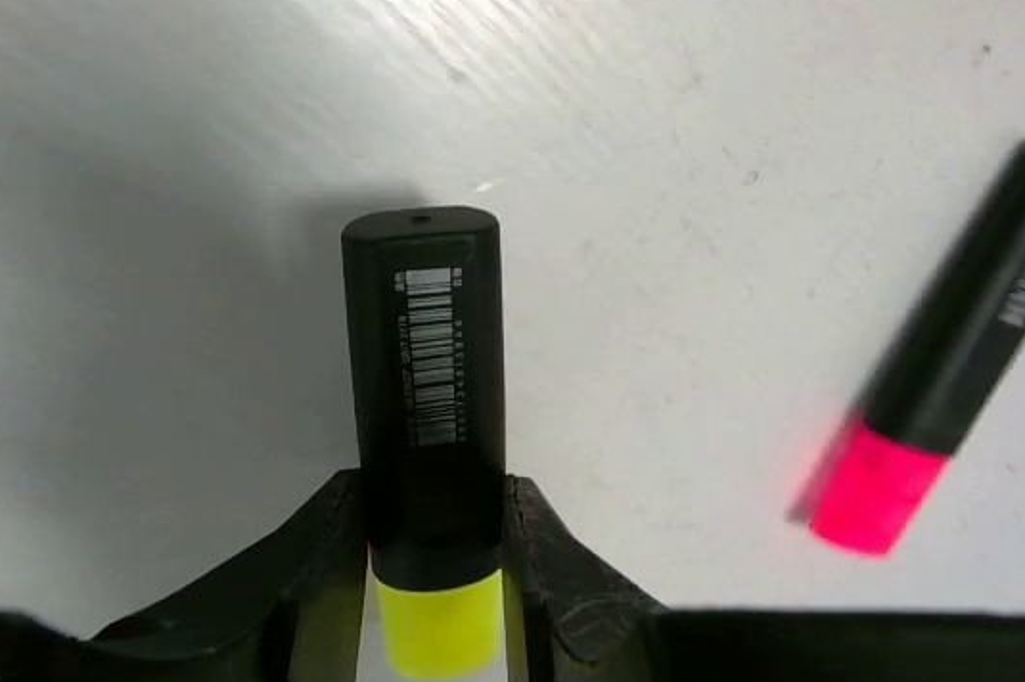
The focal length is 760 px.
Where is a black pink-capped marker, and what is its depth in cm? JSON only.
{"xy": [964, 334], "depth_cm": 17.1}
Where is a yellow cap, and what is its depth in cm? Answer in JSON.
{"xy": [441, 635], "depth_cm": 14.9}
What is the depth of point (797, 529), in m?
0.208
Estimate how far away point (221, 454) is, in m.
0.149
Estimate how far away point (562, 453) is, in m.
0.172
